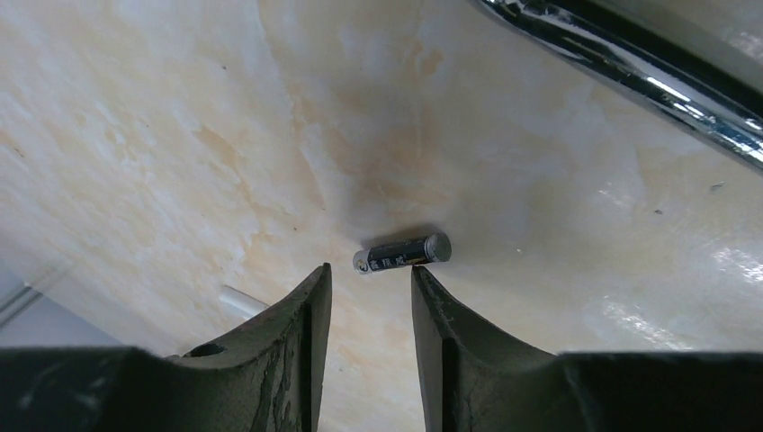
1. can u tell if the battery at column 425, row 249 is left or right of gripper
right
